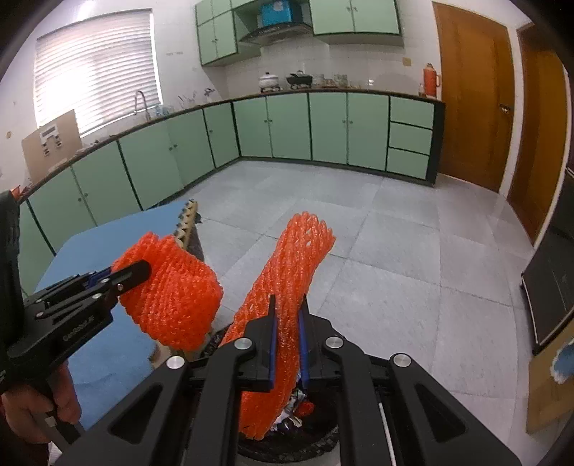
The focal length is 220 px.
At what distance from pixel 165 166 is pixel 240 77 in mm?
1774

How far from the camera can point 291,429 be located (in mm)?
423

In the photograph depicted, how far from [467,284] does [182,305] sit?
3.894 ft

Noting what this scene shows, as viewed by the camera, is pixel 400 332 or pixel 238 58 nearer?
pixel 400 332

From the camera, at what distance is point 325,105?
1.661m

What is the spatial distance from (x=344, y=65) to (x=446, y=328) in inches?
97.72

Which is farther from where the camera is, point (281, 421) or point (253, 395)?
point (281, 421)

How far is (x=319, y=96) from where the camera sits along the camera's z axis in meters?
1.627

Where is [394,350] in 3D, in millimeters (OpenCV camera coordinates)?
(382, 380, 655)

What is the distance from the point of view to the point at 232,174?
219.0cm

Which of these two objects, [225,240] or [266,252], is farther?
[225,240]

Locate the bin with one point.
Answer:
(287, 450)

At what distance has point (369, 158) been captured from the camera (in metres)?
1.776

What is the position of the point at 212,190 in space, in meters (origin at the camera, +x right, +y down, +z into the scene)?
(-0.693, -0.499, 1.908)

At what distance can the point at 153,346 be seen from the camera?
0.710 ft

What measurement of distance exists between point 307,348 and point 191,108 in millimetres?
2300

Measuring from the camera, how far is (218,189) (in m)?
1.893

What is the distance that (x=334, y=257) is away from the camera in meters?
1.066
